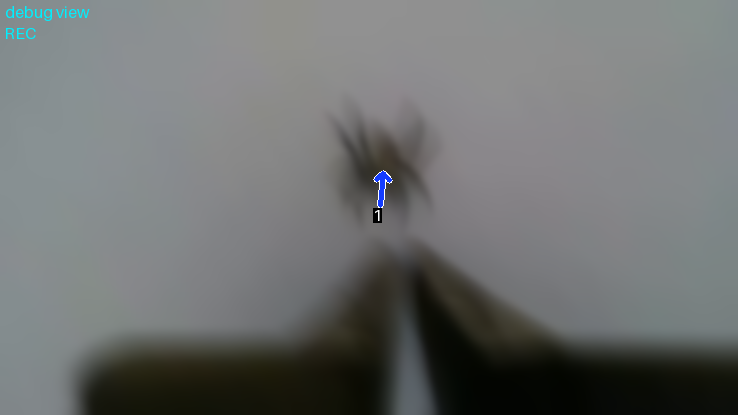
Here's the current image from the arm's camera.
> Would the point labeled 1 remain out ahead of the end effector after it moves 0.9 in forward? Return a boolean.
False
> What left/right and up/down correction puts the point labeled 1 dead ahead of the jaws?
Left: 0.2 in, then up: 1.0 in
